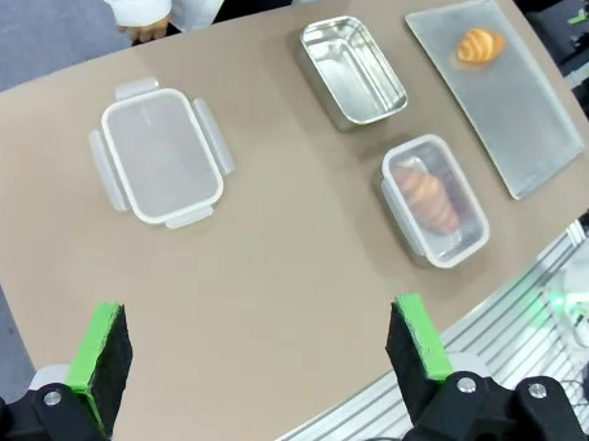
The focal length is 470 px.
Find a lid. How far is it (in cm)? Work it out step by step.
Position in the image: (160, 151)
Opposite edges: (119, 172), (204, 137)
Apparent size = sqrt((204 - 119)^2 + (172 - 137)^2) = 92 px
Real size ≈ 12.9 cm
Depth = focal length * real size / apparent size = 470 * 12.9 / 92 = 65.9 cm
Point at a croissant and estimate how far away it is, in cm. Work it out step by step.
Position in the image: (424, 193)
Opposite edges: (412, 168), (445, 234)
Apparent size = sqrt((445 - 412)^2 + (234 - 168)^2) = 74 px
Real size ≈ 11.7 cm
Depth = focal length * real size / apparent size = 470 * 11.7 / 74 = 74.3 cm
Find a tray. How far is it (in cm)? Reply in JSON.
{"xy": [523, 125], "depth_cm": 84.8}
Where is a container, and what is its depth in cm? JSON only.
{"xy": [353, 79], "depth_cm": 76.7}
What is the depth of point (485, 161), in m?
0.789
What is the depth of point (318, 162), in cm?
70.0
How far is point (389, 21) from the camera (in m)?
0.843
